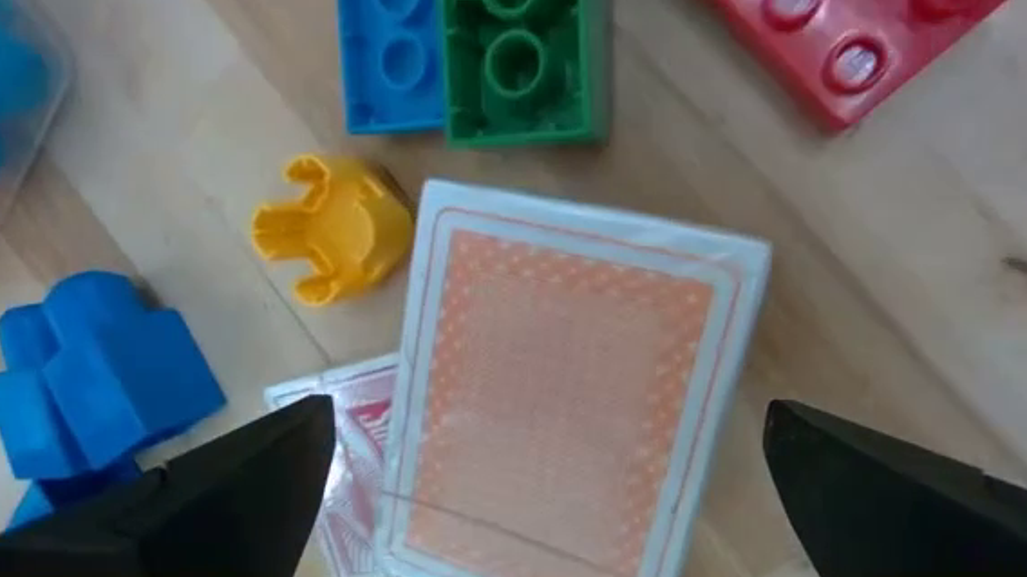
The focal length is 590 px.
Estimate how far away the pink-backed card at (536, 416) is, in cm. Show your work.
True size ≈ 6.6 cm
Edges: (395, 391), (714, 449)
Size in pixels = √((714 - 395)² + (449 - 391)²) = 324 px
Depth = focal length × true size / size in pixels = 590 × 6.6 / 324 = 12.0 cm
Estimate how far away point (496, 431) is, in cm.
12.1
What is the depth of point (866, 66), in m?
0.10
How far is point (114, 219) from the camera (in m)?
0.20
